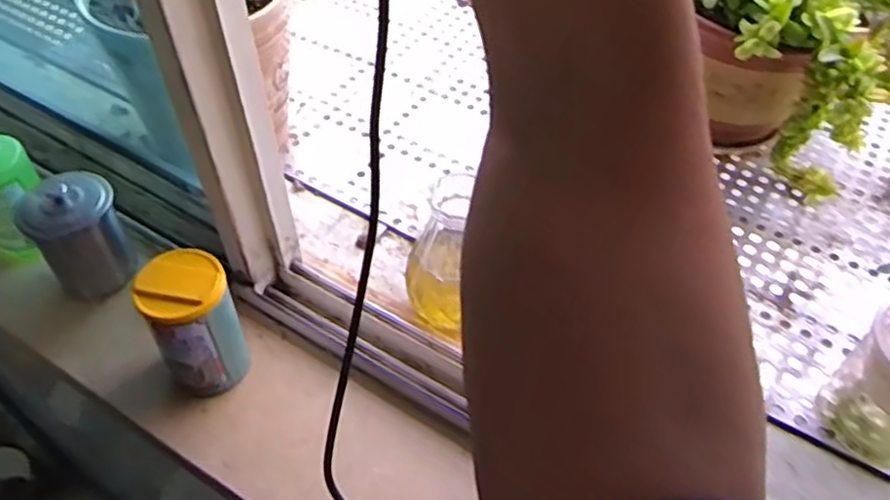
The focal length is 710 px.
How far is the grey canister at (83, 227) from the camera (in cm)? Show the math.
Endpoints: (41, 180), (122, 288)
Actual span ~ 12.1 cm
Span in the image = sqrt((122 - 41)**2 + (288 - 180)**2) = 135 px
Depth = focal length * actual span / span in the image = 710 * 12.1 / 135 = 63.6 cm
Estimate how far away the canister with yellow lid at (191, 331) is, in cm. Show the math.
Endpoints: (160, 253), (233, 387)
Actual span ~ 12.2 cm
Span in the image = sqrt((233 - 160)**2 + (387 - 253)**2) = 153 px
Depth = focal length * actual span / span in the image = 710 * 12.2 / 153 = 56.6 cm
